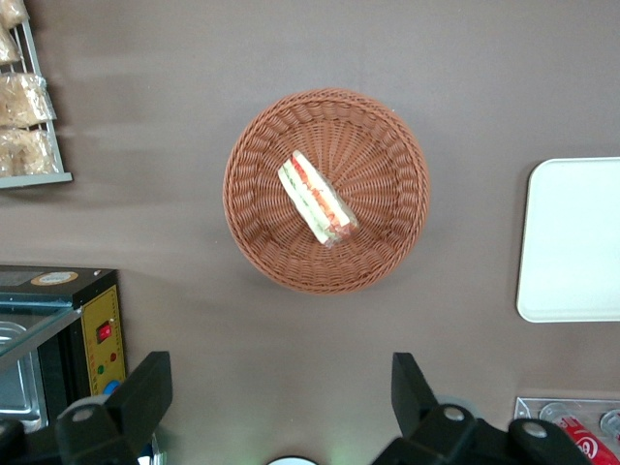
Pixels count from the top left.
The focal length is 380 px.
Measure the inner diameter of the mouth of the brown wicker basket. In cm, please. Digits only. 27.4
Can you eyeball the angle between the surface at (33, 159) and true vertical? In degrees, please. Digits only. 79
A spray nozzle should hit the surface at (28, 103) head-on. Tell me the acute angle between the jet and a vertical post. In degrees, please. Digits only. 8
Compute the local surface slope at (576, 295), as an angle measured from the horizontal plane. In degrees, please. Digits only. 0
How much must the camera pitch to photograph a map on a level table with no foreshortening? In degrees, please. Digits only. 13
